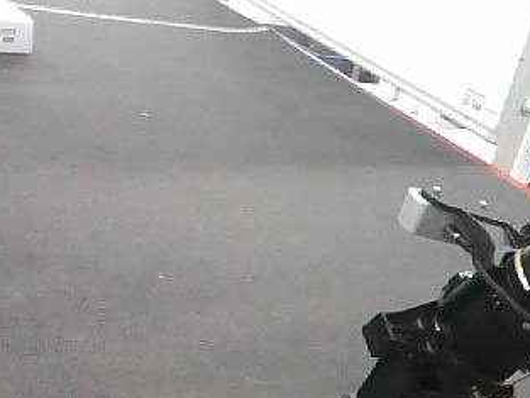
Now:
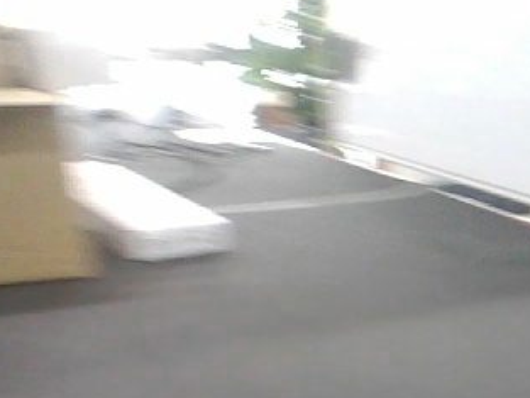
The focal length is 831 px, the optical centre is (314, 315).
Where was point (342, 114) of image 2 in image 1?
out of view
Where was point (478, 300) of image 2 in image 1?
[297, 162]
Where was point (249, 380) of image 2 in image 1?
[37, 211]
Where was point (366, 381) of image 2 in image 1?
[168, 232]
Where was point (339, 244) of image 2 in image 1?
[160, 73]
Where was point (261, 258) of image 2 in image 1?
[70, 72]
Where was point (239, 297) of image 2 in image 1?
[38, 113]
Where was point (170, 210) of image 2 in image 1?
out of view
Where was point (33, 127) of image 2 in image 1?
out of view
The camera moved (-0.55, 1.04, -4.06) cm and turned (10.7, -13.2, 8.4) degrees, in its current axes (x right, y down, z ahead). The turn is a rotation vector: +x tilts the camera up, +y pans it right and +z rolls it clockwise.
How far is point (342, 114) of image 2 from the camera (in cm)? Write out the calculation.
In image 1: out of view, so can't triangulate
Depth ≈ 213.8 cm
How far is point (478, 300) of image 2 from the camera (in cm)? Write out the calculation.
In image 1: (297, 162)
Lens distortion: small
With the camera's turn undone = (297, 162) rotated by (-10.7, 13.2, -8.4) degrees = (479, 308)
Parallax in y = 308 − 300 = 8 px, too small to triangulate
Depth ≈ 105.4 cm
